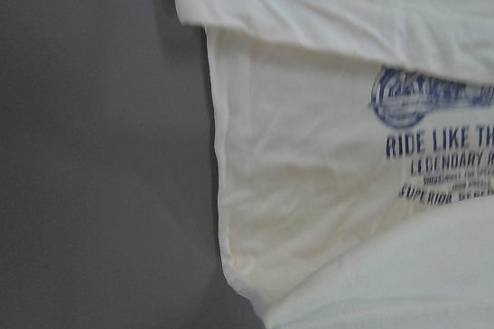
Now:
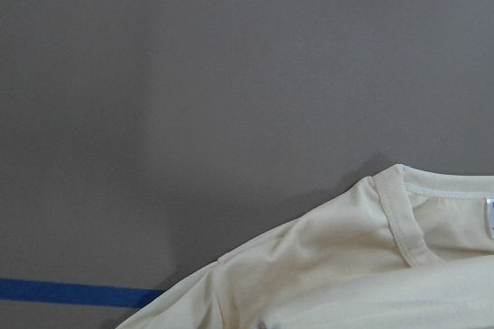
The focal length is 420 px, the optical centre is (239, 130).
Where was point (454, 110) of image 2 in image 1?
out of view
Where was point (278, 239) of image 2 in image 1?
out of view
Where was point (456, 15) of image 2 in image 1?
out of view
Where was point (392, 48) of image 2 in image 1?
out of view
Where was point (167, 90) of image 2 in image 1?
out of view
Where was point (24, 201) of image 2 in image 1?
out of view
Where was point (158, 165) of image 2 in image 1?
out of view
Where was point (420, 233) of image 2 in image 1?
out of view
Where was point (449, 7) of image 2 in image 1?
out of view
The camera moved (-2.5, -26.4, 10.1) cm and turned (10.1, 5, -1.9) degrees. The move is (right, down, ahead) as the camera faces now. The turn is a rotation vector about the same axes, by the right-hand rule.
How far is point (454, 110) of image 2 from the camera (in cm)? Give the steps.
Match in image 1: out of view, so can't triangulate
Estimated depth ≈ 28.7 cm
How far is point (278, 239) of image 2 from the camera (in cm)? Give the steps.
Match in image 1: out of view, so can't triangulate
Estimated depth ≈ 24.1 cm
